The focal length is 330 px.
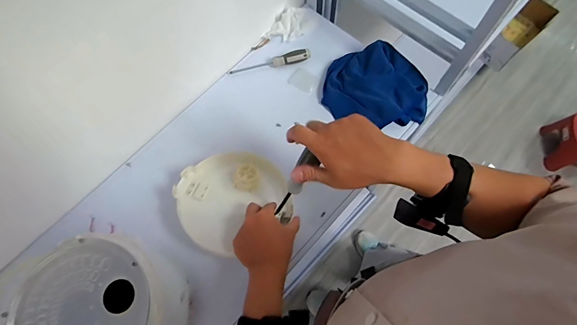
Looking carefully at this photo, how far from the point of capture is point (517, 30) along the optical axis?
1.74 m

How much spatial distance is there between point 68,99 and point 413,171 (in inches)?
25.25

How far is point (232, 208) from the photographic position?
24.69 inches

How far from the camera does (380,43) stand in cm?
73.4

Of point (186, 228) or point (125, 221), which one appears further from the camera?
point (125, 221)

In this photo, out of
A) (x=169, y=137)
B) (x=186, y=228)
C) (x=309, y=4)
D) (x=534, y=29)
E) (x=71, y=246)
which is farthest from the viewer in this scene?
(x=534, y=29)

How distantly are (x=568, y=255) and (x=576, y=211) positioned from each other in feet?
0.37

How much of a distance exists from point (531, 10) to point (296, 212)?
5.867 feet

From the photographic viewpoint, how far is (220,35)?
0.79 metres

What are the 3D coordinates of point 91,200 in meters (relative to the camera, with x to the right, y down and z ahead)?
(-0.402, 0.078, 0.684)

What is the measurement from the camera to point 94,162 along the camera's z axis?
0.69 m

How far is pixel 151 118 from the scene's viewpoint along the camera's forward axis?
2.505ft

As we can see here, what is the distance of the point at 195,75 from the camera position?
80.0 cm

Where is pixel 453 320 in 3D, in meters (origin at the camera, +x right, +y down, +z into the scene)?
(0.128, 0.122, 0.259)

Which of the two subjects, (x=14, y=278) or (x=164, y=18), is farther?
(x=164, y=18)

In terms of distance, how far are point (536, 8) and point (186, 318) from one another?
204.7cm

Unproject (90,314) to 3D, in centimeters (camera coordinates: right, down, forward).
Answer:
(-25.7, 19.7, 43.5)

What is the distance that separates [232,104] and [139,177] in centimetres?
25.1

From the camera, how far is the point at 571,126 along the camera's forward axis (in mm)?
1577

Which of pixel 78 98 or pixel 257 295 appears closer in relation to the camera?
pixel 257 295

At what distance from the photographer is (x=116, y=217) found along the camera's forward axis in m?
0.67

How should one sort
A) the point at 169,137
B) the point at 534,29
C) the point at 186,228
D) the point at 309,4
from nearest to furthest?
the point at 186,228 < the point at 169,137 < the point at 309,4 < the point at 534,29

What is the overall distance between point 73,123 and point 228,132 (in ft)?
0.98
